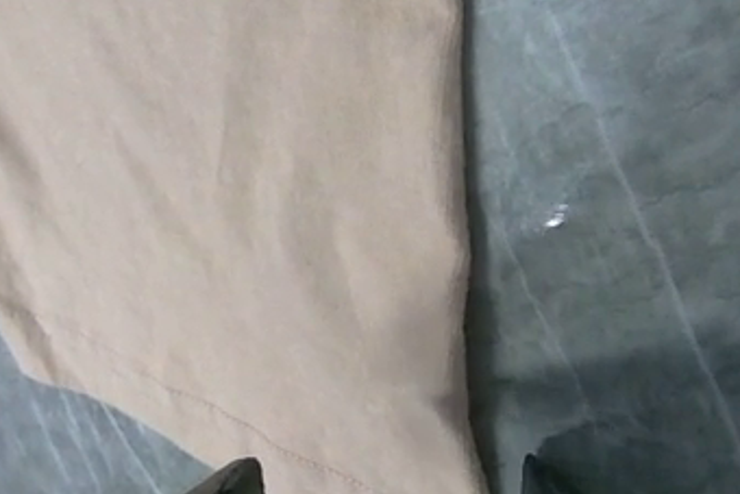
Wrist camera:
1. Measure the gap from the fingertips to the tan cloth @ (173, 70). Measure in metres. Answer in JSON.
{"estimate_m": 0.085}
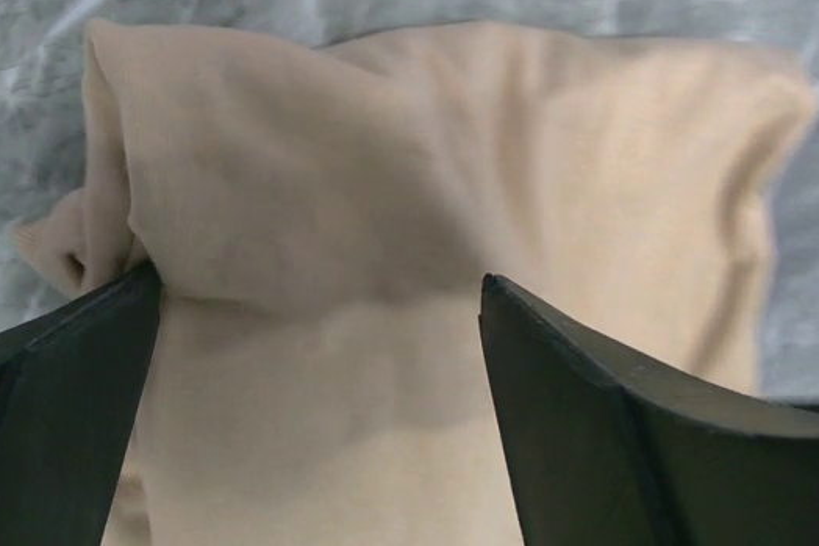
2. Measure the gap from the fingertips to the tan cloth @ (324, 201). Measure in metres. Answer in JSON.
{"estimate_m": 0.022}
